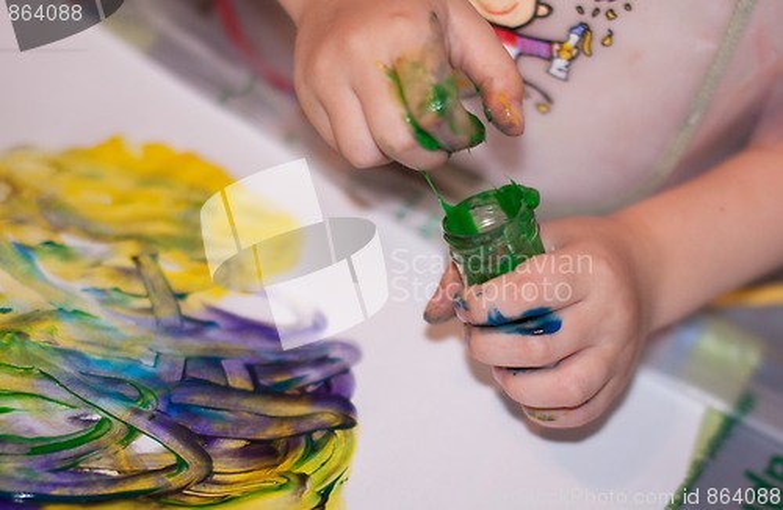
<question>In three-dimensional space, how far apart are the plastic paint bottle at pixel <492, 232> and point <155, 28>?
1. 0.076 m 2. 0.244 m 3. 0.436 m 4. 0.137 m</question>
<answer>2.</answer>
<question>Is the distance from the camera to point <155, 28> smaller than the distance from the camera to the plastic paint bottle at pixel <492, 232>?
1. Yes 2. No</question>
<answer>2.</answer>
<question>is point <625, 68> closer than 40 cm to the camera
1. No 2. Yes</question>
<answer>1.</answer>
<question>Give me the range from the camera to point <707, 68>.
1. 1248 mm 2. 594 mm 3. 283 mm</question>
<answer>2.</answer>
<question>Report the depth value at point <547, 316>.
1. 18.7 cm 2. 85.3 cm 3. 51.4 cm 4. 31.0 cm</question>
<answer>3.</answer>
